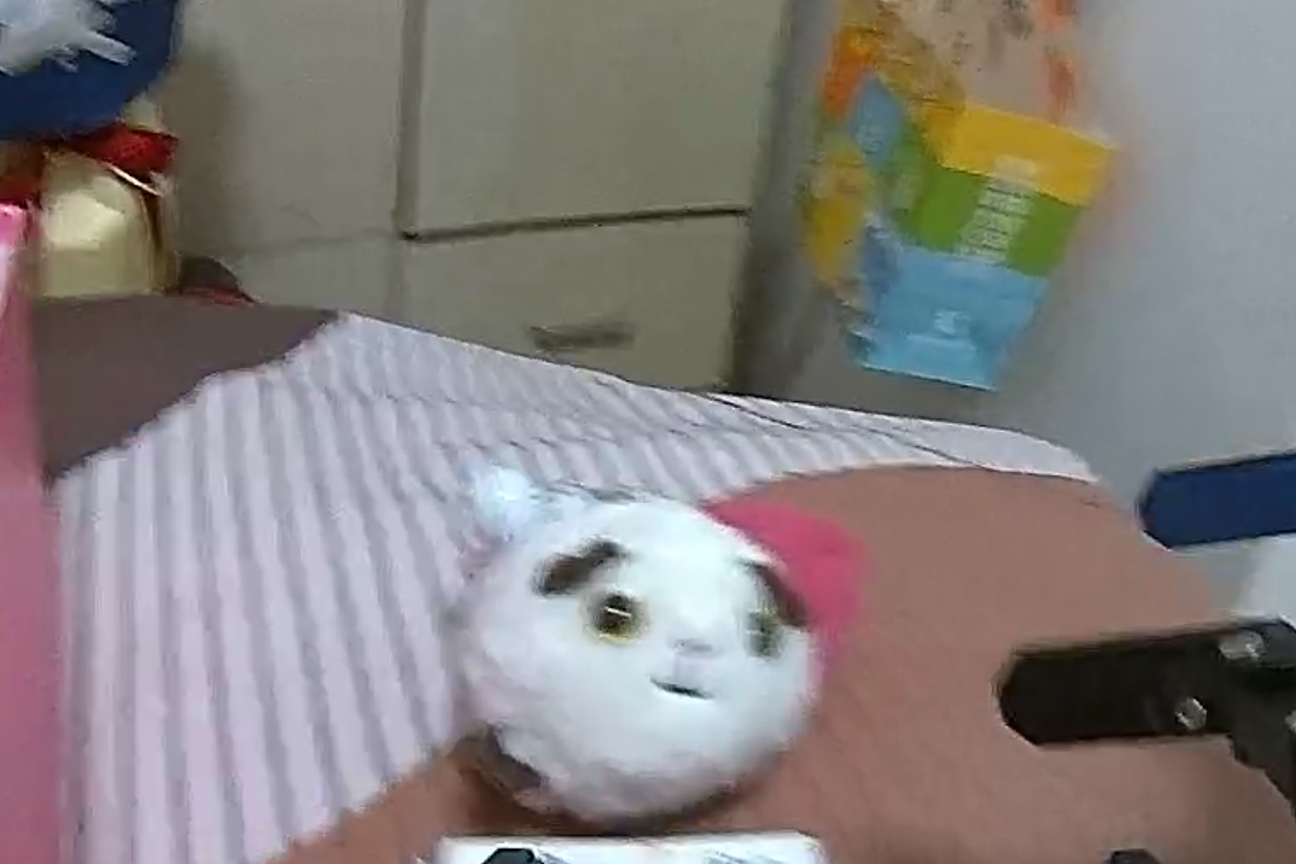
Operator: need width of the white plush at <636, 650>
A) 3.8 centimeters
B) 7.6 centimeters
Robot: B) 7.6 centimeters
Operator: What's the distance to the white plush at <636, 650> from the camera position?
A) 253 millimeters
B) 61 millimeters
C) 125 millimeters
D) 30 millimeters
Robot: A) 253 millimeters
